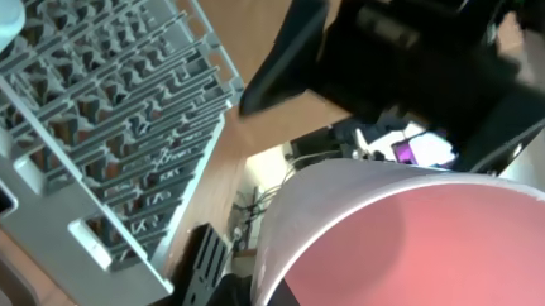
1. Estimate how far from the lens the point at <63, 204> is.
34 centimetres
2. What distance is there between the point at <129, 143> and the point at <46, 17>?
18 centimetres
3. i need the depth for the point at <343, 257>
13 centimetres
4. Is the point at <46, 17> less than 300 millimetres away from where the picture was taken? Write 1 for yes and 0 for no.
0
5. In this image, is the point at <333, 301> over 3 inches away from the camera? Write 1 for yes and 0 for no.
1
